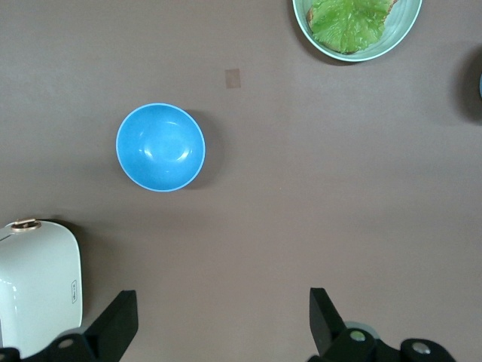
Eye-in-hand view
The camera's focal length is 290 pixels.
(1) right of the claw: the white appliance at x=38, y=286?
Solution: No
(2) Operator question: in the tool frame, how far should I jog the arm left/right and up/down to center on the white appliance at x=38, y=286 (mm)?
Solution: 285 to the left; 107 down
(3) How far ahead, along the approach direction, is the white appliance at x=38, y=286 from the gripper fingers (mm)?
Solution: 242
